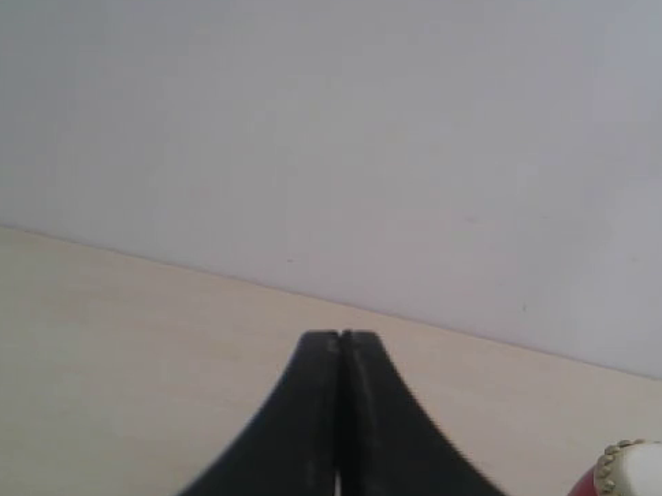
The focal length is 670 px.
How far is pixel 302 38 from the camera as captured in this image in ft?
1.96

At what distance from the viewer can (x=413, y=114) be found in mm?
620

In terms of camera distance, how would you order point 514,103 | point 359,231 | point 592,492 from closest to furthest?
point 592,492 → point 514,103 → point 359,231

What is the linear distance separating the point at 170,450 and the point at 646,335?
1.635ft

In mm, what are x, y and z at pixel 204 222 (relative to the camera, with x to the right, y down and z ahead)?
(-128, -27, 684)

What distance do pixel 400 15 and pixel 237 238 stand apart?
0.893 ft

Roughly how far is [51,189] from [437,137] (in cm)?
38.6

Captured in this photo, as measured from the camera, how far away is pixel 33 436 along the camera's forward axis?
0.45 meters

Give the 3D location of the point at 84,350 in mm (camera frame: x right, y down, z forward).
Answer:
(-193, 79, 539)

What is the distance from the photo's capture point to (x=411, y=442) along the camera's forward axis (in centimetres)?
8.2

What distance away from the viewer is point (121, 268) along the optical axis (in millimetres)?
678

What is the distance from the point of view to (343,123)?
62.9 centimetres

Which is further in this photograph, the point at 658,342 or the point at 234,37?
the point at 658,342

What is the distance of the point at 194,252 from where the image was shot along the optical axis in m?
0.70

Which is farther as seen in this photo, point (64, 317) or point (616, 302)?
point (616, 302)

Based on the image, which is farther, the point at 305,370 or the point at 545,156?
the point at 545,156

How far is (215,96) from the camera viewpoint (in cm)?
62.6

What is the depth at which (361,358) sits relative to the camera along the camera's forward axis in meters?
0.10

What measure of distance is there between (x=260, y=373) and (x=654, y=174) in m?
0.41

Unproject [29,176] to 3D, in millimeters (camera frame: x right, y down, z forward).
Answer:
(-300, -71, 676)

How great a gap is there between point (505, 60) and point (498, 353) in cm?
29.2

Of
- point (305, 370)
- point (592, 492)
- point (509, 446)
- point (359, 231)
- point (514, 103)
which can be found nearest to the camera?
point (305, 370)

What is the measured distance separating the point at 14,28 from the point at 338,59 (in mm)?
297
